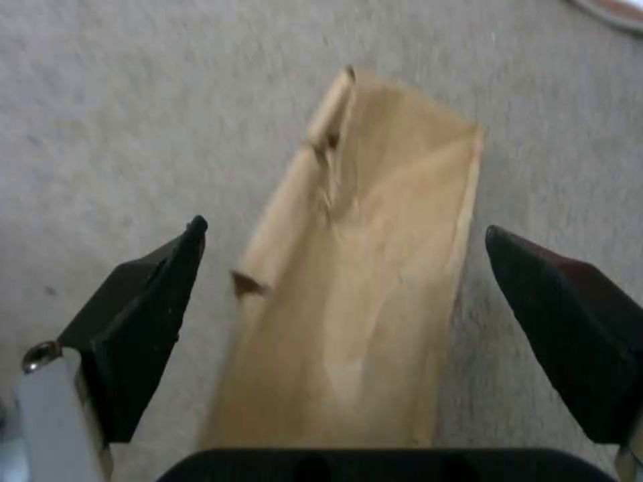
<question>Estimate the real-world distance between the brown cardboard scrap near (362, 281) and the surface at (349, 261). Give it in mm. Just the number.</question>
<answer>9</answer>
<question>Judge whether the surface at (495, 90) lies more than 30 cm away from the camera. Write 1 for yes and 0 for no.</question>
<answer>0</answer>
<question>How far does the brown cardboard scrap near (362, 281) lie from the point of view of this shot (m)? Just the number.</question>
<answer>0.146</answer>
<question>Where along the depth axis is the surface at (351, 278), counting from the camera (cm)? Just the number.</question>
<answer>14.7</answer>
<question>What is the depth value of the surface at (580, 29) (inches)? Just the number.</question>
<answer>8.9</answer>
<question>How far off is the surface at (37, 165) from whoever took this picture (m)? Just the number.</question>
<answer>0.200</answer>
